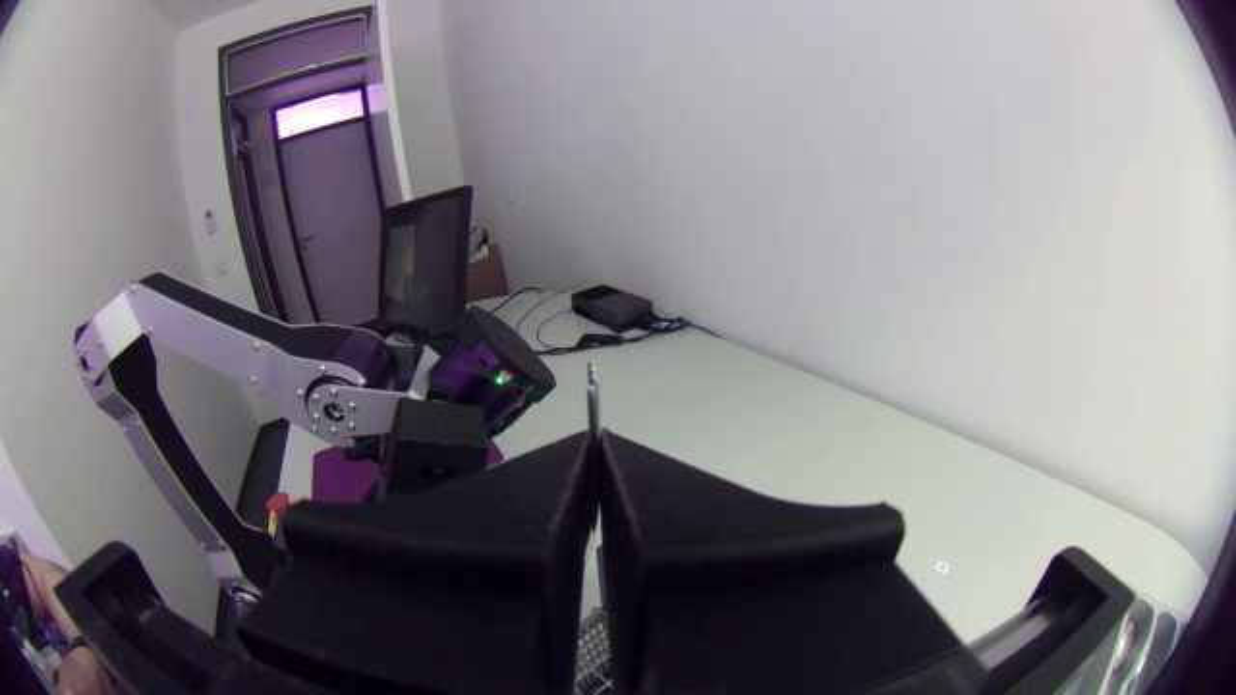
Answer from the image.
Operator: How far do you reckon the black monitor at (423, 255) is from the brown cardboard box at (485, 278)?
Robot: Around 128.4 centimeters.
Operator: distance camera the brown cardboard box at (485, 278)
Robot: 228.3 centimeters from the camera.
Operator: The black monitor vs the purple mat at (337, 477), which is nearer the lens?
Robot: The purple mat, by the look of it.
